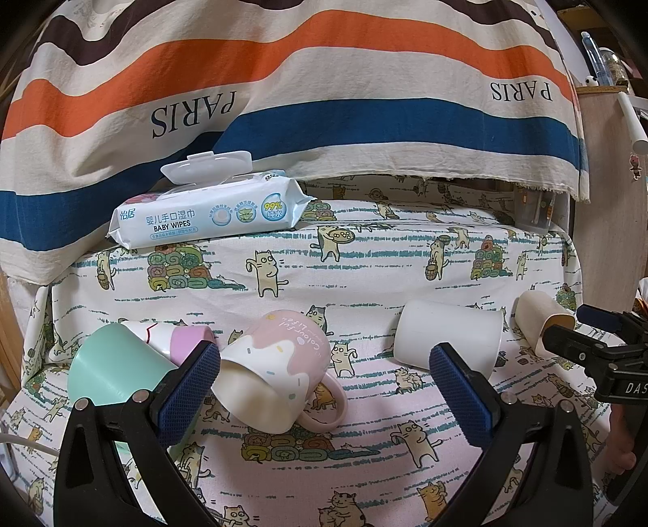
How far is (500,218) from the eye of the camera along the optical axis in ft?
1.289

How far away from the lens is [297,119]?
26.7 cm

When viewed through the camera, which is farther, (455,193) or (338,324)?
(455,193)

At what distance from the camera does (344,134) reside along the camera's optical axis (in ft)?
0.961

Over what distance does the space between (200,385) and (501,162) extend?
1.542 ft

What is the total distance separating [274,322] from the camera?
210 mm

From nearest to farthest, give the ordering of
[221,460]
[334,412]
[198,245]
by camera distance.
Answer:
1. [221,460]
2. [334,412]
3. [198,245]

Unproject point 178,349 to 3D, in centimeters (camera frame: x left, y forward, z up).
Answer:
(13.8, 20.2, -7.6)

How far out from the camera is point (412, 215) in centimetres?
35.0

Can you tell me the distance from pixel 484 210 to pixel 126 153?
0.567m

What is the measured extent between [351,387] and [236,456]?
0.136 metres

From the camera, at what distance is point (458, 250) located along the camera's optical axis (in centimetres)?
28.3

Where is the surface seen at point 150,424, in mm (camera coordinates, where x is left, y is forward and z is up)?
(54, 53, -48)

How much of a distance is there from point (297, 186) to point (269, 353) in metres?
0.154

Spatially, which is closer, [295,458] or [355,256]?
[295,458]

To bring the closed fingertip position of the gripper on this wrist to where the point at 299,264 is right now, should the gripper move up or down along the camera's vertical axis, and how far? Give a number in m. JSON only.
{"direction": "up", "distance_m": 0.041}

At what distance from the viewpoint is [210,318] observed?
258mm

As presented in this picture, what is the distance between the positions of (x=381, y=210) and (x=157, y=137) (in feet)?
1.023

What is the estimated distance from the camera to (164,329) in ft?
0.707

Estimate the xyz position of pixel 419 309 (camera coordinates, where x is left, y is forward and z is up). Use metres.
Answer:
(-0.103, 0.248, -0.041)

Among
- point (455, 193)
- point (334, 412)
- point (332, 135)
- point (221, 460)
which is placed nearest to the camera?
point (221, 460)

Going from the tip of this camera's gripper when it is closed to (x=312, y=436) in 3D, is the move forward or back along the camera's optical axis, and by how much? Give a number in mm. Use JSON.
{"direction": "forward", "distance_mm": 48}

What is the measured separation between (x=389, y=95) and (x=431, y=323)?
0.940 feet

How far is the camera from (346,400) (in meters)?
0.207

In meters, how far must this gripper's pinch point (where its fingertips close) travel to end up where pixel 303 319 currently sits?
0.093

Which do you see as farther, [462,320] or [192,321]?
[192,321]

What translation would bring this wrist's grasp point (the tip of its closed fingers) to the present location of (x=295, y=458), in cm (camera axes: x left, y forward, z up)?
(2.1, 2.6, -11.4)
